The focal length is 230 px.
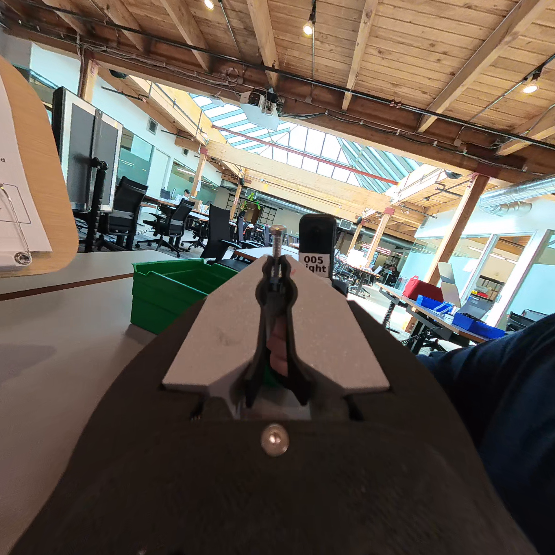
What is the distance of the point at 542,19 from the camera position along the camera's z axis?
2.059m

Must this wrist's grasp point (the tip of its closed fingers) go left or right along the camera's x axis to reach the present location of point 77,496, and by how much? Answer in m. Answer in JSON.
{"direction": "left", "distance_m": 0.038}

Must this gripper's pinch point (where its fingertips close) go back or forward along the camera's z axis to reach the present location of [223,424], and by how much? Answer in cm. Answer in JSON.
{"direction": "back", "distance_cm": 10.0}

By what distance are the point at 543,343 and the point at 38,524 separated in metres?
0.460

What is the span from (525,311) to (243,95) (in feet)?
15.405

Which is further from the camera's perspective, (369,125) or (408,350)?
(369,125)

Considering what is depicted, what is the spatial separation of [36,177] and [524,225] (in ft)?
19.009

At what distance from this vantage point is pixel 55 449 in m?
0.187

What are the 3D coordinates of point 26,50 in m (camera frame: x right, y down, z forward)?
(-4.916, -4.446, 4.560)

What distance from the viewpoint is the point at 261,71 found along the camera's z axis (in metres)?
3.838

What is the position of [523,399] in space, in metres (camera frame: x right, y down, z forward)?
(0.288, 0.143, 0.272)

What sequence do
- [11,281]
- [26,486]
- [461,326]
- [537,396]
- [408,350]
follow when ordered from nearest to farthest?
[408,350], [26,486], [537,396], [11,281], [461,326]

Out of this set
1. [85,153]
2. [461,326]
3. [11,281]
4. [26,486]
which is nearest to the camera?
[26,486]

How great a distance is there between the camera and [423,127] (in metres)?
3.535

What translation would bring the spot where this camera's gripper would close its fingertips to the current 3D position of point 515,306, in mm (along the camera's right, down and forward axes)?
(3900, 491, 3666)

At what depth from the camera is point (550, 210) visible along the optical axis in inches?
143.42

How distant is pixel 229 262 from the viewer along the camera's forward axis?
8.515 ft

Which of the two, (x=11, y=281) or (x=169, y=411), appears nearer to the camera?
(x=169, y=411)

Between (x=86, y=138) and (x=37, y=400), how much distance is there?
782 mm

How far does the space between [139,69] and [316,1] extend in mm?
3529

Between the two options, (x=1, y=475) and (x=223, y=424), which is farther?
(x=1, y=475)

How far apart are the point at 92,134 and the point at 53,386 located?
789 millimetres

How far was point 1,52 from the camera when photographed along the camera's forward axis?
4557 millimetres

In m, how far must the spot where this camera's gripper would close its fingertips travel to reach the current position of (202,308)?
0.073

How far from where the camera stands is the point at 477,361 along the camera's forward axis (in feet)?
1.165

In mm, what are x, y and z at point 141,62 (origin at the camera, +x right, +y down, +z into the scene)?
(-2507, -3970, 4301)

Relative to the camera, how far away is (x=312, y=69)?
3500 millimetres
